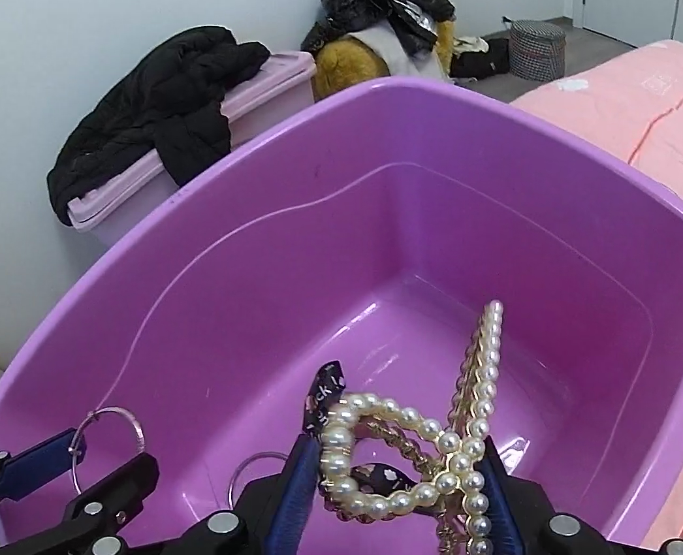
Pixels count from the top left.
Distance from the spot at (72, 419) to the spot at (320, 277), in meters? Estimated: 0.206 m.
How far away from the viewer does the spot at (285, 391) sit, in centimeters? Around 32.3 cm.
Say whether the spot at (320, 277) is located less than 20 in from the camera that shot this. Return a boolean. true
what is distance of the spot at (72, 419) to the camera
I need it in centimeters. About 19.9 cm from the camera.
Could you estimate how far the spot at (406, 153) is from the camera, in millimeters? I'd estimate 280 mm.
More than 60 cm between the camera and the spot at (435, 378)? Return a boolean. false
